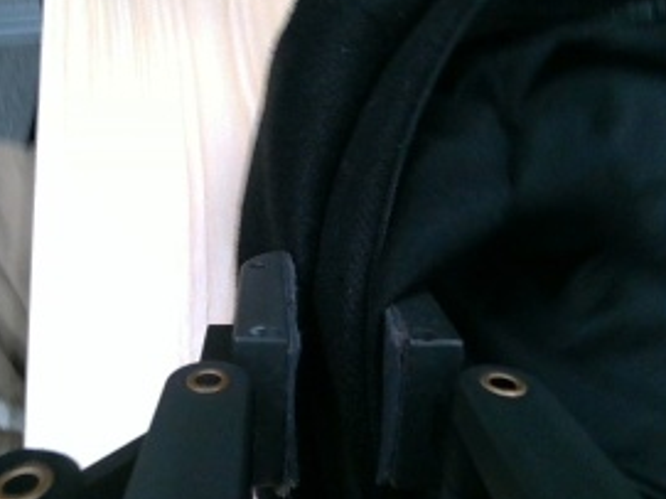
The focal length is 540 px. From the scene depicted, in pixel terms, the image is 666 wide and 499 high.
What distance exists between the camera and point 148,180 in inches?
7.39

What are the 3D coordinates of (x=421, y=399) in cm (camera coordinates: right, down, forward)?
(1.2, 2.1, 7.7)

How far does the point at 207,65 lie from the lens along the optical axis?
21.7 centimetres

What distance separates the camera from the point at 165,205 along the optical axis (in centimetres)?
18.5

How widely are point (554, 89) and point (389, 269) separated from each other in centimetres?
11.2

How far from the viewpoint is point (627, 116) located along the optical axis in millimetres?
167

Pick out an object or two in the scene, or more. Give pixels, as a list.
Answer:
- cap [588,183]

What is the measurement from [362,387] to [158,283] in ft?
0.349

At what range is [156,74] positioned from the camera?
0.210 m

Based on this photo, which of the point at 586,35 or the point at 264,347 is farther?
the point at 586,35

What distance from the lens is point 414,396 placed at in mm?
77

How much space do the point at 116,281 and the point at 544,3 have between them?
16.1cm

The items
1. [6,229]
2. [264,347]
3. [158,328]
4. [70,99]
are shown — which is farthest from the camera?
[6,229]

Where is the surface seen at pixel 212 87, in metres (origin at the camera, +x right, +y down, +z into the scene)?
(-0.049, -0.065, 0.212)

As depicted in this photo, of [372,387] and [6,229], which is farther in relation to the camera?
[6,229]

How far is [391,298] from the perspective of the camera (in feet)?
0.290

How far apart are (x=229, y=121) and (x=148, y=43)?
0.054 meters

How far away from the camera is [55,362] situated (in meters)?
0.154
